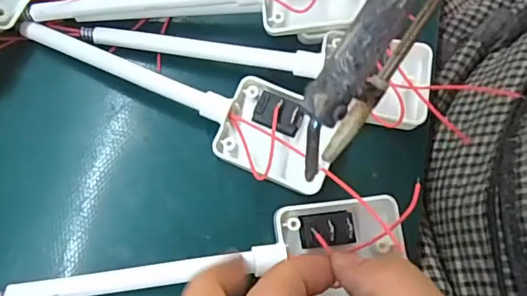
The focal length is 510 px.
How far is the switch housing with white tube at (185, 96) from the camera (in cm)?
22.1
